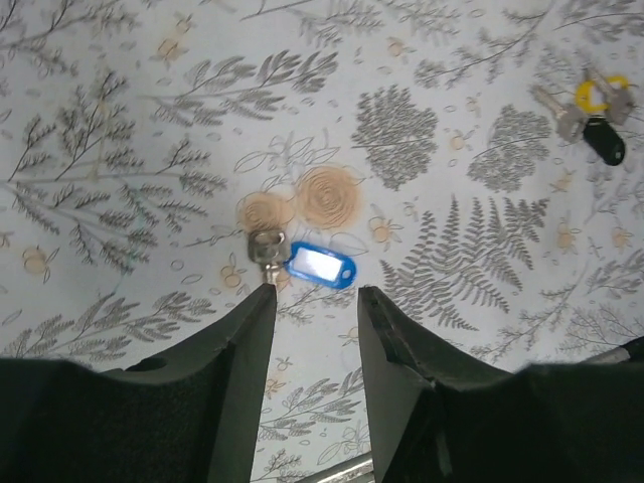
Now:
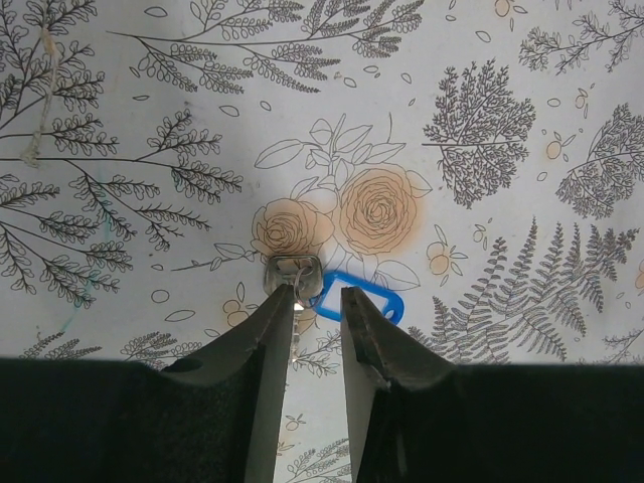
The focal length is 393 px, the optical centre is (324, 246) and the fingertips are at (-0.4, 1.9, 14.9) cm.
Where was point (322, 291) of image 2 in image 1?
[291, 256]
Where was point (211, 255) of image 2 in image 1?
[210, 234]
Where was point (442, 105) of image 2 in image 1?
[362, 118]
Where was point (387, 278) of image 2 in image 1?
[341, 246]
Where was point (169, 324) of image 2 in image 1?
[184, 285]
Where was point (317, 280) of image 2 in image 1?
[286, 249]
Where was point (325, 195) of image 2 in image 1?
[285, 188]
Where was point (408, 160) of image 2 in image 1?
[343, 159]
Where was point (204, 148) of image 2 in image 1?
[199, 162]
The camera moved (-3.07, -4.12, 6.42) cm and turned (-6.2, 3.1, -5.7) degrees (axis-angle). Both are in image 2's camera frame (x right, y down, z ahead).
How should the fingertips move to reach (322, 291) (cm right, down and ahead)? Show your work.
Match in image 1: (291, 256)
Lens distortion: small
Corrected for the turn = (291, 256) rotated by (6.2, -3.1, 5.7) degrees = (271, 209)
Disparity in y = 209 − 291 = -82 px
Pixels from centre = 209 − 246 = -37 px
Depth = (focal length × move down − pixels from centre × move ahead) / disparity = (393 × (-4.12) − (-37) × 6.42) / (-82) = (-1619.16 − (-237.54)) / (-82) = -1381.62 / (-82) = 16.8 cm
Right of the camera = (x − centre x) × depth / focal length = (322 − 324) × 16.8 / 393 = -0.1 cm
Down from the camera = (y − centre y) × depth / focal length = (291 − 246) × 16.8 / 393 = 1.9 cm
Offset = (right, down, depth) − fingertips = (-0.1, 1.9, 16.8) − (-0.4, 1.9, 14.9) = (0.3, 0.0, 1.9) cm
Between the fingers? maybe
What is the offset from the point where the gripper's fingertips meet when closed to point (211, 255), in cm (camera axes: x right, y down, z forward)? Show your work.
Match in image 1: (210, 234)
Lens distortion: small
Corrected for the turn = (210, 234) rotated by (6.2, -3.1, 5.7) degrees = (189, 178)
Disparity in y = 178 − 255 = -77 px
Pixels from centre = 178 − 246 = -68 px
Depth = (focal length × move down − pixels from centre × move ahead) / disparity = (393 × (-4.12) − (-68) × 6.42) / (-77) = (-1619.16 − (-436.56)) / (-77) = -1182.6 / (-77) = 15.4 cm
Right of the camera = (x − centre x) × depth / focal length = (211 − 324) × 15.4 / 393 = -4.4 cm
Down from the camera = (y − centre y) × depth / focal length = (255 − 246) × 15.4 / 393 = 0.4 cm
Offset = (right, down, depth) − fingertips = (-4.4, 0.4, 15.4) − (-0.4, 1.9, 14.9) = (-4.0, -1.5, 0.5) cm
Between the fingers? maybe
